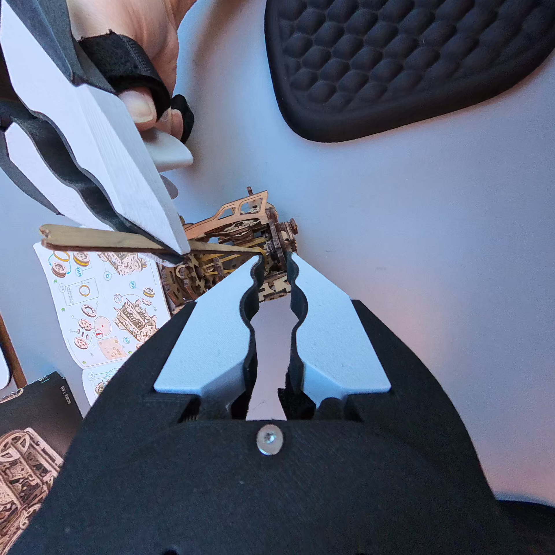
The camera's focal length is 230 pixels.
Query: Give me the depth of the surface at [455, 259]. Round it. Tell me briefly.
Result: The surface at [455, 259] sits about 0.18 metres away.
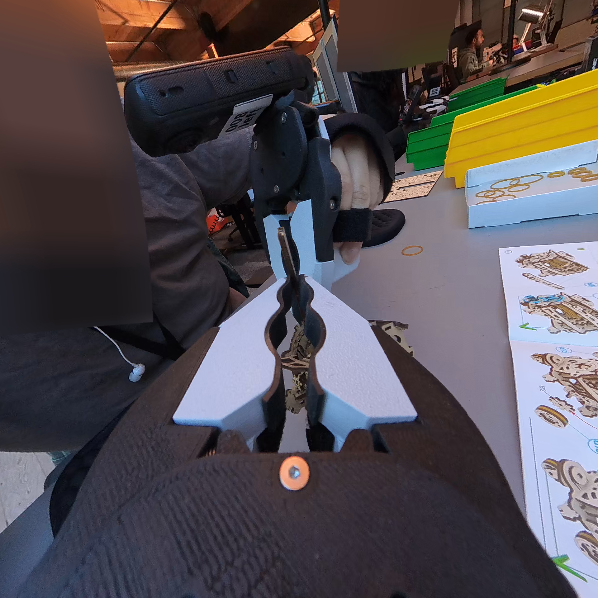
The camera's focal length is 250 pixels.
Query: Give me the depth of the surface at [371, 101]. Round it. Tell me briefly.
Result: The surface at [371, 101] sits about 1.08 metres away.
